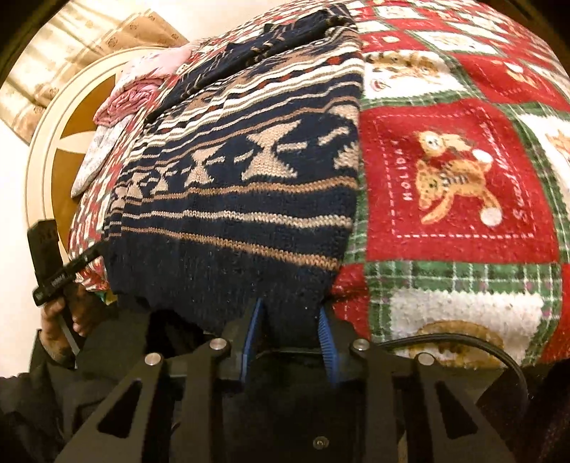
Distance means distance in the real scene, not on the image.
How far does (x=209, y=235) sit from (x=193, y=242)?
0.019 meters

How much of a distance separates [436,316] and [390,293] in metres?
0.025

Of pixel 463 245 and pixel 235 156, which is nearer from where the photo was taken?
pixel 463 245

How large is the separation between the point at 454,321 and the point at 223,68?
441 mm

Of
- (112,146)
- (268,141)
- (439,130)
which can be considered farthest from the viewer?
(112,146)

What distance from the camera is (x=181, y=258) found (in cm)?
16.4

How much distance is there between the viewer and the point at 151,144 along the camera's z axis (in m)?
0.282

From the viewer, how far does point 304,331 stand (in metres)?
0.106

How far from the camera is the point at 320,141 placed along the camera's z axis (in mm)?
129

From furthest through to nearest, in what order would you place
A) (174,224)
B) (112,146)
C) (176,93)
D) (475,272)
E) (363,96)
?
(112,146)
(176,93)
(174,224)
(363,96)
(475,272)

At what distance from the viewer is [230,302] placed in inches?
5.18

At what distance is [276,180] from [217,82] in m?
0.303

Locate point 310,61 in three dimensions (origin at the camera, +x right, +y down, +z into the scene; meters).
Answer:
(0.026, -0.178, 0.178)

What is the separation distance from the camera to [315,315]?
0.103 m

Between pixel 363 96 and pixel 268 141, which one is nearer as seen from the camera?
pixel 363 96

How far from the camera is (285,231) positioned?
12.1 centimetres

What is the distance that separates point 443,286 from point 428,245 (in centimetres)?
1.9

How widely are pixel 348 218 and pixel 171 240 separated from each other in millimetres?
151

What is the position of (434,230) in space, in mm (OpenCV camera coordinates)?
(67, -2, 82)

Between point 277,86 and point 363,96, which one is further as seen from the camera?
point 277,86

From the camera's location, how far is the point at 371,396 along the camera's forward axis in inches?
1.86

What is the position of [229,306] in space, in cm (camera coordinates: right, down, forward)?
(-3.5, 4.7, 13.1)

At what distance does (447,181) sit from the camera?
0.083 meters
